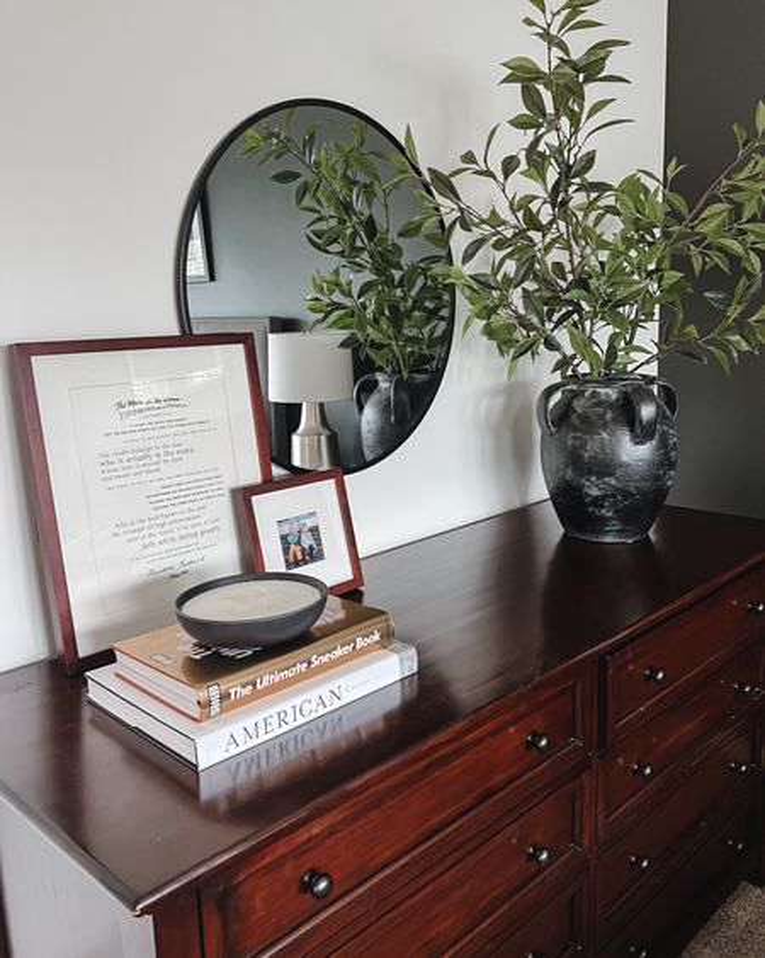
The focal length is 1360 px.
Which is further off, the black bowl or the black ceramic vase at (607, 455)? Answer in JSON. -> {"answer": "black ceramic vase"}
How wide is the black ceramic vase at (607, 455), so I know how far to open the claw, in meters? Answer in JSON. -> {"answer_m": 0.27}
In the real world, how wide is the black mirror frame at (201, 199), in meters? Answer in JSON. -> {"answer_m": 0.51}
